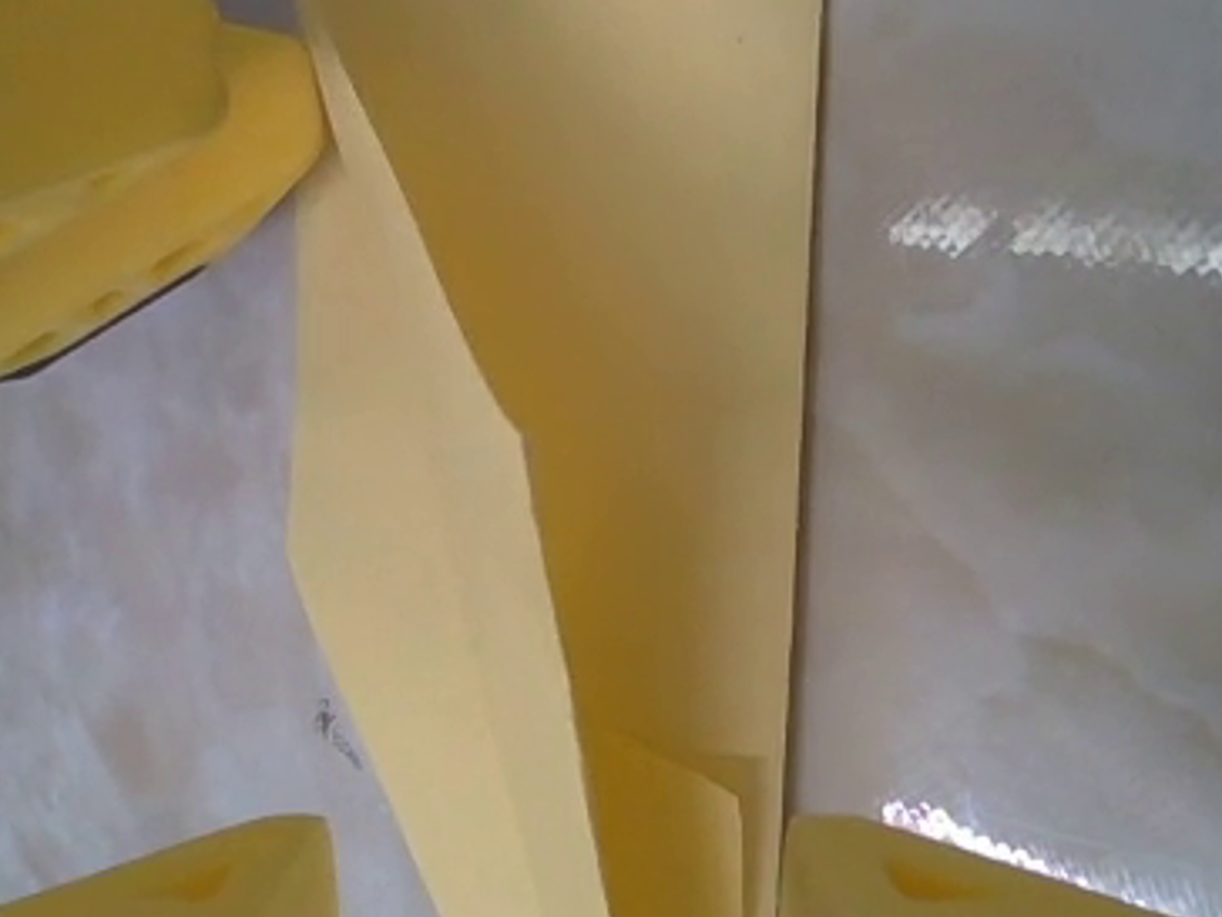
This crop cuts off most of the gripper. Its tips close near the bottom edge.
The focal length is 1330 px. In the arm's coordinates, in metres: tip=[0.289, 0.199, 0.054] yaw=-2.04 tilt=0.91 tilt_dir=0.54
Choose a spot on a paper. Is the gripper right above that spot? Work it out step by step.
Paper: pixel (565, 21)
Where the gripper would land: (922, 745)
Offset right in the image ~ -0.043 m
Offset up in the image ~ 0.076 m
Image right, in the arm's axes = (cos(yaw), sin(yaw)) = (cos(-2.04), sin(-2.04)) = (-0.452, -0.892)
Image up, in the arm's axes = (-sin(yaw), cos(yaw)) = (0.892, -0.452)
Move = offset right * image right + offset up * image up = -0.043 * (-0.452, -0.892) + 0.076 * (0.892, -0.452) = (0.087, 0.004) m
New position = tip + move = (0.289, 0.199) + (0.087, 0.004) = (0.376, 0.203) m
Length of the move = sqrt(0.087**2 + 0.004**2) = 0.087 m
Lined up (within 0.02 m)? 0.087 >= 0.02, so no
